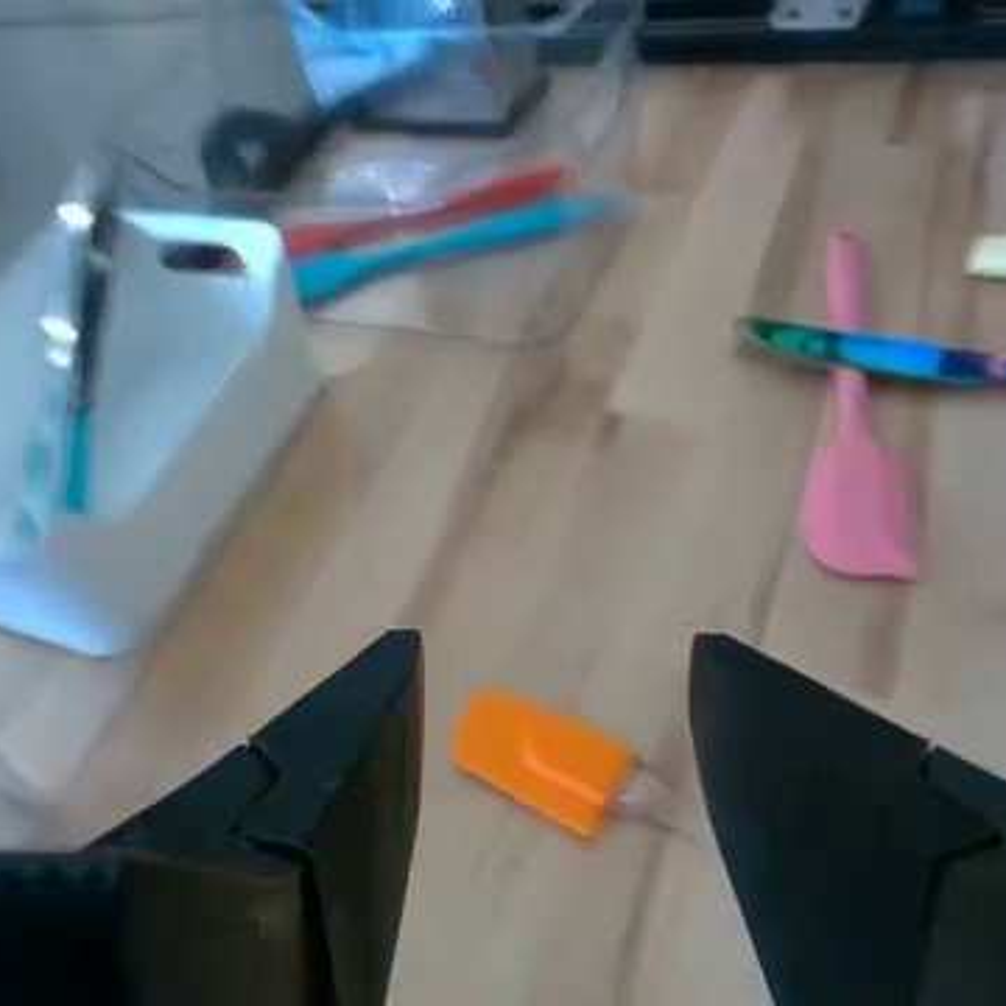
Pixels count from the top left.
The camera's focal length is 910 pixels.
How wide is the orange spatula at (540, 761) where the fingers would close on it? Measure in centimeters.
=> That'd be about 3 centimeters.
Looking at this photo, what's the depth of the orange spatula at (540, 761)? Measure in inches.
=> I'd estimate 12 inches.
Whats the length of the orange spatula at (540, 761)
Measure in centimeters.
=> Best guess, 8 centimeters.
